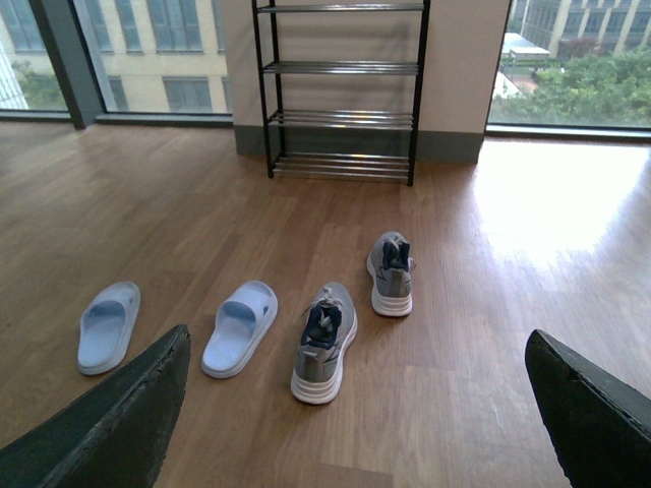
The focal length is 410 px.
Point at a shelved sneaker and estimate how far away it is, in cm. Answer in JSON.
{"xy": [390, 263], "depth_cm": 84.7}
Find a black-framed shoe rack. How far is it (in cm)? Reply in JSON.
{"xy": [388, 167], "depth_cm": 157.7}
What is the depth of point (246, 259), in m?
1.040
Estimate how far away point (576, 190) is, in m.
1.382
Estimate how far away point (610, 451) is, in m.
0.074
